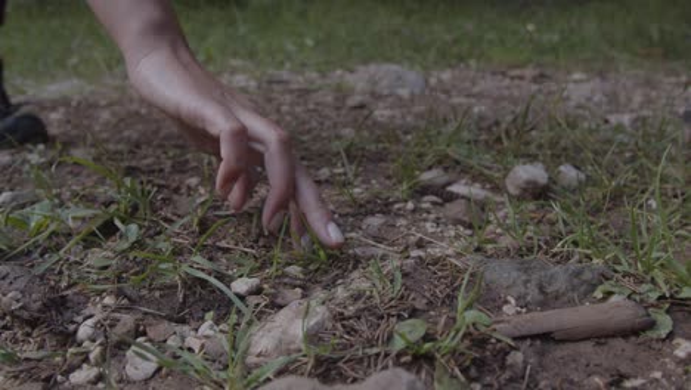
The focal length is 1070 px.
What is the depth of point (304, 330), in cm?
68.6
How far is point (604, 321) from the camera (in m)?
0.699
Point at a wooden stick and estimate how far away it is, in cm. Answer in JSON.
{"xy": [579, 321], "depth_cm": 69.9}
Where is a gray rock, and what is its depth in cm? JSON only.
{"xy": [541, 282], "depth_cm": 73.8}
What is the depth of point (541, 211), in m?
0.883
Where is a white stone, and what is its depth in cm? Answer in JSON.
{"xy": [287, 331], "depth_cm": 69.1}
